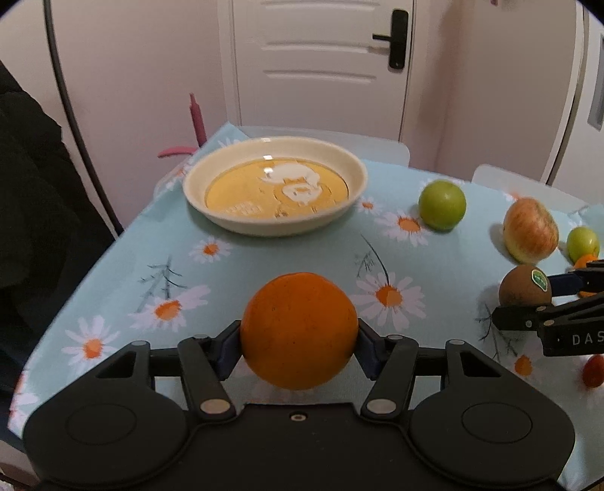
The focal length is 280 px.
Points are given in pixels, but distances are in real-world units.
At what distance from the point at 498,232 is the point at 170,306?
14.19 inches

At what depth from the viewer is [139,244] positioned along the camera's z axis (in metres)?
0.25

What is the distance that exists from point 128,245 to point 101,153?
58.2cm

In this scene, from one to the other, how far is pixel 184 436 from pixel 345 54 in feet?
4.17

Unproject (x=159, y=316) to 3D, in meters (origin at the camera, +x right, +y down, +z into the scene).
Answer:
(-0.110, 0.044, 0.200)

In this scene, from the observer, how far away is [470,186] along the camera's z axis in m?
0.35

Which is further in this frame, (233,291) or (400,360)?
(233,291)

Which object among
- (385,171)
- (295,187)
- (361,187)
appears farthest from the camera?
(385,171)

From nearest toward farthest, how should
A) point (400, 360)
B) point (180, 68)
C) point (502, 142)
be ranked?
point (400, 360)
point (502, 142)
point (180, 68)

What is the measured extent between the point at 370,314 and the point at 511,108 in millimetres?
651

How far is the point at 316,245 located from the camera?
0.852ft

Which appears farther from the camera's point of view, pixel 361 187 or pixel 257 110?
pixel 257 110

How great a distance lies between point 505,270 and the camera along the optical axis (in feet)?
0.77

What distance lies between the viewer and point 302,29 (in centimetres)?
88.0

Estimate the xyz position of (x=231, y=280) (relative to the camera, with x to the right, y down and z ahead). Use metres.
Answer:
(-0.056, 0.016, 0.229)

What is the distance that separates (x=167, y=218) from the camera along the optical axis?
0.28 metres

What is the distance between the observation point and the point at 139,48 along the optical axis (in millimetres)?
566

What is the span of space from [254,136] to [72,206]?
15.00 inches

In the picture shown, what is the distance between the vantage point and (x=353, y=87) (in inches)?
40.23

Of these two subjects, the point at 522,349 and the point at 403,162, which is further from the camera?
the point at 403,162

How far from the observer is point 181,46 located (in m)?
0.74

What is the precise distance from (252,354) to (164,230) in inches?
8.04

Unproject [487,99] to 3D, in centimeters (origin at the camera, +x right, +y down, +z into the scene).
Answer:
(54.3, -46.6, 57.6)
